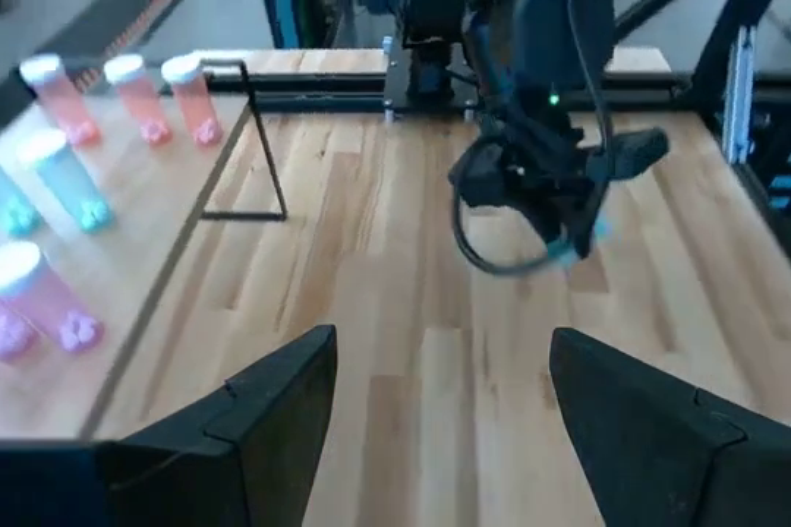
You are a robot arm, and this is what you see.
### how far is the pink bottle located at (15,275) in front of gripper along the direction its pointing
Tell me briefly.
Still 10.0 cm.

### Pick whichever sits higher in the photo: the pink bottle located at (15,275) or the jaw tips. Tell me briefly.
In the photo, the pink bottle located at (15,275) appears higher than the jaw tips.

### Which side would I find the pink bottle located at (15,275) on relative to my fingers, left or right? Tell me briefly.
The pink bottle located at (15,275)? left.

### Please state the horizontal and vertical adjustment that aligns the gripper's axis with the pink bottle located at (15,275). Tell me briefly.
You'd move 18.8 cm left and 2.0 cm down.

